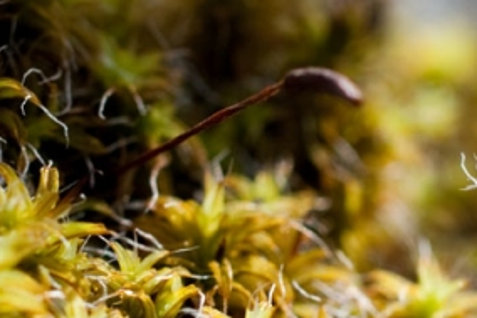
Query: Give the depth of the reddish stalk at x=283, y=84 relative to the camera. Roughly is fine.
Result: Depth: 87 millimeters.
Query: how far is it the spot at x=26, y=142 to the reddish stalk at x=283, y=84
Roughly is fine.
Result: I get 13 millimeters.
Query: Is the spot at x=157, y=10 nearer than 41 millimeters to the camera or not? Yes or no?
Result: No
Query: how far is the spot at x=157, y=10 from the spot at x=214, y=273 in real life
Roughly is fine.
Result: roughly 21 millimeters
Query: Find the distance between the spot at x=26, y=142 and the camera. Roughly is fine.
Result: 88 millimeters from the camera.
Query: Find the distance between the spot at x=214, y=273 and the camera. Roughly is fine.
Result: Depth: 88 millimeters.
